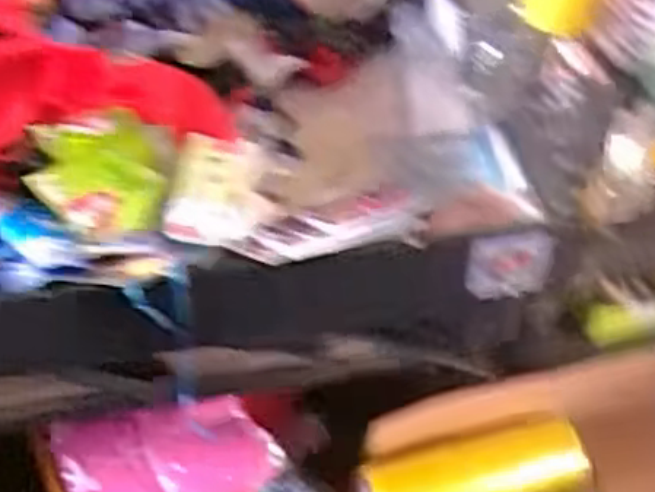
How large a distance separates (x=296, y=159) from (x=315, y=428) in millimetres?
437

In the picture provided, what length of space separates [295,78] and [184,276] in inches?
18.52

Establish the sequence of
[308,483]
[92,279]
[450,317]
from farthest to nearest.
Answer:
[308,483] → [450,317] → [92,279]

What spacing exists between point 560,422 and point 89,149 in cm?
76.6

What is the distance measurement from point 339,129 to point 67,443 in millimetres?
582

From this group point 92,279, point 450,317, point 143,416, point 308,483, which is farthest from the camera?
point 308,483

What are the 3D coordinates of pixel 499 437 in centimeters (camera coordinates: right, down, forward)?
(24.1, 26.9, 142.0)

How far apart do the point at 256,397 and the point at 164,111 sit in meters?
0.465

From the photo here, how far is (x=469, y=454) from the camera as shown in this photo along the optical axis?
1.426 metres

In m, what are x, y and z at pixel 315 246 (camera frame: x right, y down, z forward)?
(-0.013, 0.000, 1.050)

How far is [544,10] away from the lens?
120.8 cm

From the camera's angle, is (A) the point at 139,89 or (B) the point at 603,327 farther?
(B) the point at 603,327

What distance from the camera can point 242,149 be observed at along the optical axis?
1121 mm

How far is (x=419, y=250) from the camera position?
3.427 ft

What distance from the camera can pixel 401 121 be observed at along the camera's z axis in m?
1.305

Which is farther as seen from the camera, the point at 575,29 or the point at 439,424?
the point at 439,424

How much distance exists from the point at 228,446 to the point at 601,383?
0.520m

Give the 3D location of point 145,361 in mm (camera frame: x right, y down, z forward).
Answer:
(-206, 130, 1094)

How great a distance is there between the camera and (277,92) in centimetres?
138.6

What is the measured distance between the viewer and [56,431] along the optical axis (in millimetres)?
1375

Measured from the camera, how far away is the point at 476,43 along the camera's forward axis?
4.201 feet

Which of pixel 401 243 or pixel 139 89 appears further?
pixel 139 89

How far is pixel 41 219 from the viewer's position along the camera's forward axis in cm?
101.5
